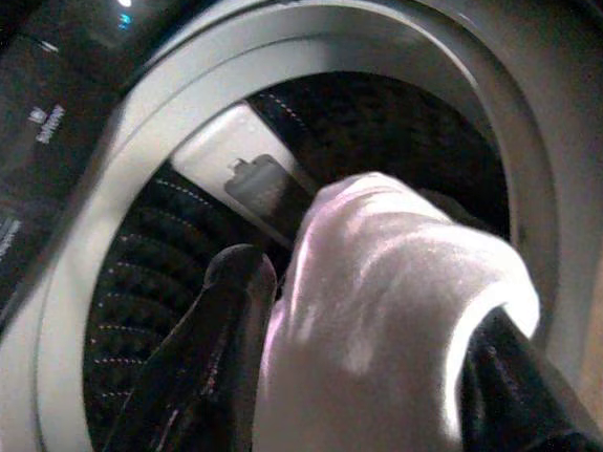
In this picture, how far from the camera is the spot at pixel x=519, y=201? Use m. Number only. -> 0.206
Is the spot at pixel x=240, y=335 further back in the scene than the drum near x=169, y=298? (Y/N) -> N
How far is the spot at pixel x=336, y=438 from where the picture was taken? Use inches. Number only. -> 3.0
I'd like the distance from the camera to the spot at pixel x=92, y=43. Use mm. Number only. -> 290
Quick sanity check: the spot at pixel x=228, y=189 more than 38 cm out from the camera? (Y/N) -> Y
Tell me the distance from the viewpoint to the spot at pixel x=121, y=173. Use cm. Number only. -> 40.5
